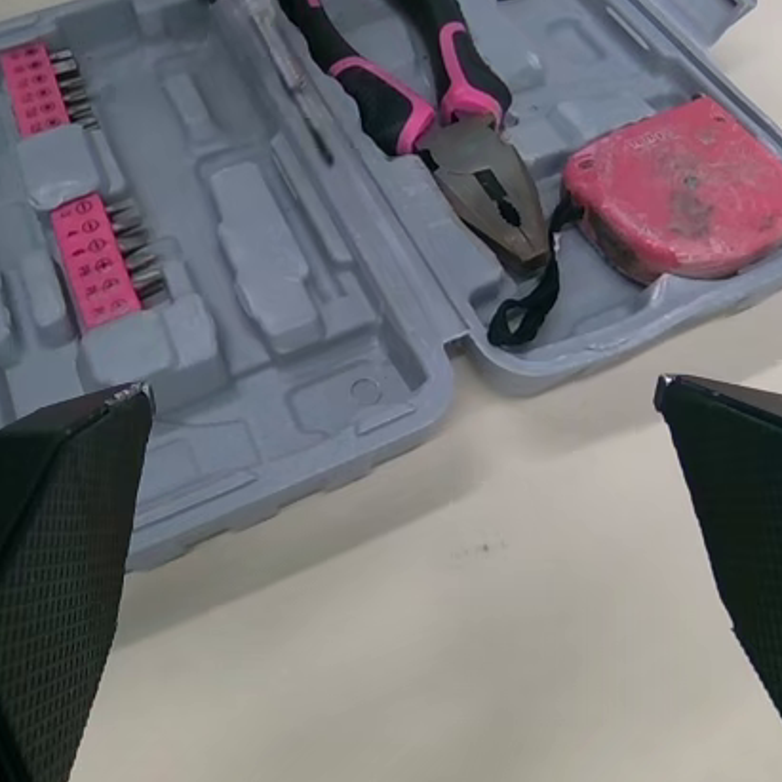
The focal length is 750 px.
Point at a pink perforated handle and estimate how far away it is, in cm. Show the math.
Position in the image: (99, 282)
Endpoints: (65, 270), (118, 250)
Apparent span = √((118 - 65)² + (270 - 250)²) = 57 px
Physical span ≈ 1.6 cm
Depth = focal length · physical span / apparent span = 750 · 1.6 / 57 = 21.1 cm
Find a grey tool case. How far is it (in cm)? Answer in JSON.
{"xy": [328, 284], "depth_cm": 21.2}
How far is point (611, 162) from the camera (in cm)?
22.3
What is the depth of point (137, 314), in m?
0.203
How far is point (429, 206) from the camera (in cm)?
22.2
